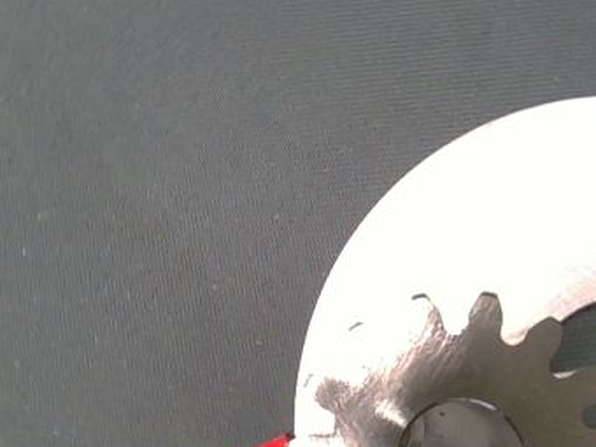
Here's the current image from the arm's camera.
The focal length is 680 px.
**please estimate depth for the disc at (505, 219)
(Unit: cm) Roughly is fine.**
The range from the camera to the disc at (505, 219) is 13 cm.

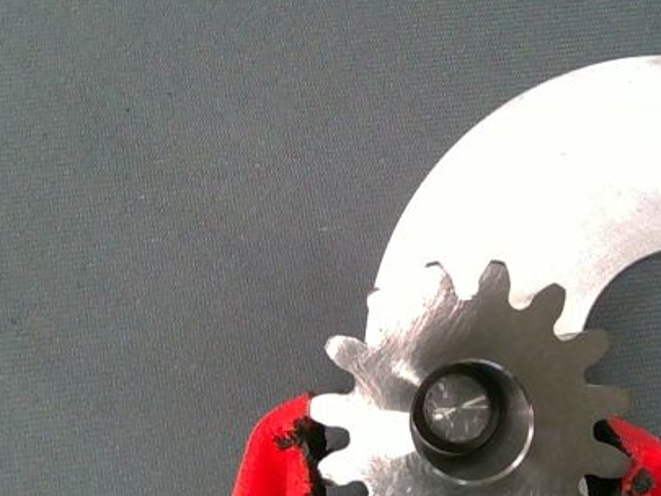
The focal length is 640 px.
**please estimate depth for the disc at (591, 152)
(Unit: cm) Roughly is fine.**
The range from the camera to the disc at (591, 152) is 13 cm.

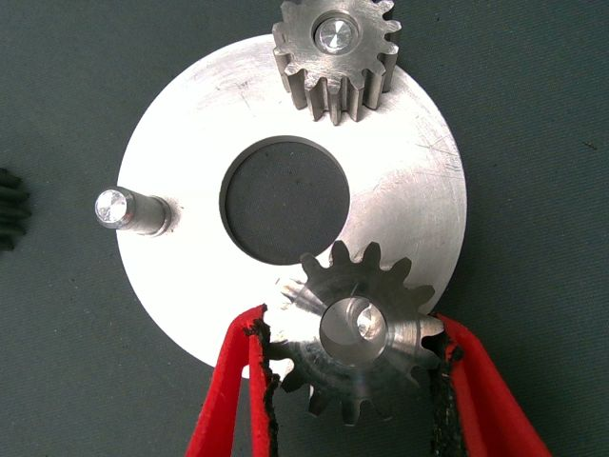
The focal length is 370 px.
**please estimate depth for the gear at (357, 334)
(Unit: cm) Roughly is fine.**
The range from the camera to the gear at (357, 334) is 8 cm.

